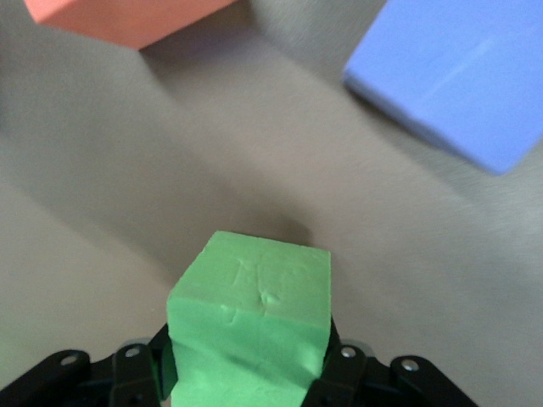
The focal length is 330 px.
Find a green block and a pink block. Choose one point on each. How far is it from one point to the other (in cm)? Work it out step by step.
Green block: at (249, 317), depth ≈ 11.3 cm
Pink block: at (134, 25), depth ≈ 13.6 cm
Offset across the image ≈ 12.5 cm
Depth offset = 13.6 − 11.3 = 2.3 cm
Distance = √(offset across the image² + depth offset²) = √(12.5² + 2.3²) = 12.7 cm
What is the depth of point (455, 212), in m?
0.165
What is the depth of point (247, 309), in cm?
11.4
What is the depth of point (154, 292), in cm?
21.1
